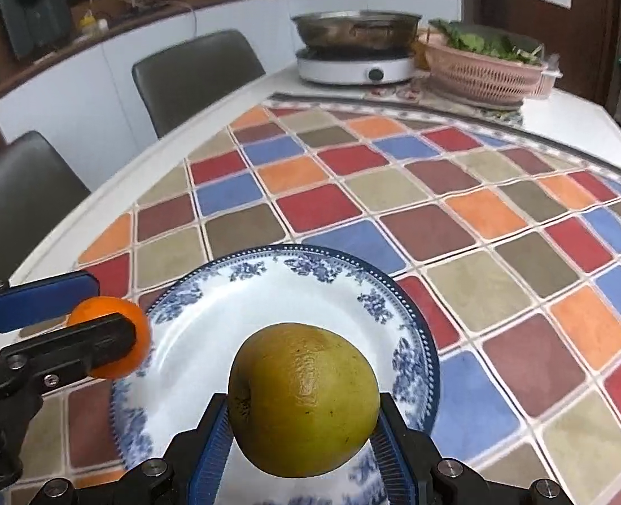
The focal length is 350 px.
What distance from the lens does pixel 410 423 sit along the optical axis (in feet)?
0.56

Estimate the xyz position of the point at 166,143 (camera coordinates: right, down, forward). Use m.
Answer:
(-0.236, -0.191, 0.531)

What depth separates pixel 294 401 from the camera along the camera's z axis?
85mm

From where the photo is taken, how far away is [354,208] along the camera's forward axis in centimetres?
33.3

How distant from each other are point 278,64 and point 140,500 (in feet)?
6.07

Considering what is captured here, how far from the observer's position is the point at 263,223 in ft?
1.08

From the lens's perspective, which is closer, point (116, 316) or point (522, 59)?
point (116, 316)

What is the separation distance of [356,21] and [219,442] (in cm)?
62.9

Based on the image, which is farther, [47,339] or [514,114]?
[514,114]

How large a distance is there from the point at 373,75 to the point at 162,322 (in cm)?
54.5

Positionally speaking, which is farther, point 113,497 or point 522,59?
point 522,59

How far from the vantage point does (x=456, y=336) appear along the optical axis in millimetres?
221

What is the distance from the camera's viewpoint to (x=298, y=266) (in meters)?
0.27

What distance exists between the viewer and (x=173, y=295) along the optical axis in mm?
258

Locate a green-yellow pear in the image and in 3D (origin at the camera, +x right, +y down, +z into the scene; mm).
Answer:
[305, 399], at (-1, 38, 85)

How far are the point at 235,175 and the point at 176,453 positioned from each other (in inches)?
14.40

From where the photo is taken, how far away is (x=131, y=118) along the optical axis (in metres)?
0.97

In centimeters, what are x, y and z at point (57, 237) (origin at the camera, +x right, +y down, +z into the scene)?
(-33.8, -3.4, 38.0)

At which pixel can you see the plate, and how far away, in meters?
(296,269), 0.267 meters
